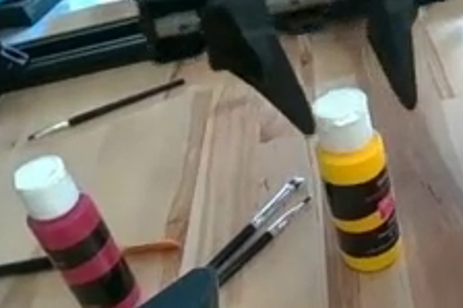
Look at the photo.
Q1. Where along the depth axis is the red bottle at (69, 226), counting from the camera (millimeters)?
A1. 334

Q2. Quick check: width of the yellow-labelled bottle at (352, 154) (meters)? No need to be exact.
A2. 0.03

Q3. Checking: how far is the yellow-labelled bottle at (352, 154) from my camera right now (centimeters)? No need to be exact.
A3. 32

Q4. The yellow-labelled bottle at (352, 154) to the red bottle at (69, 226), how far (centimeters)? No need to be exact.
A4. 15

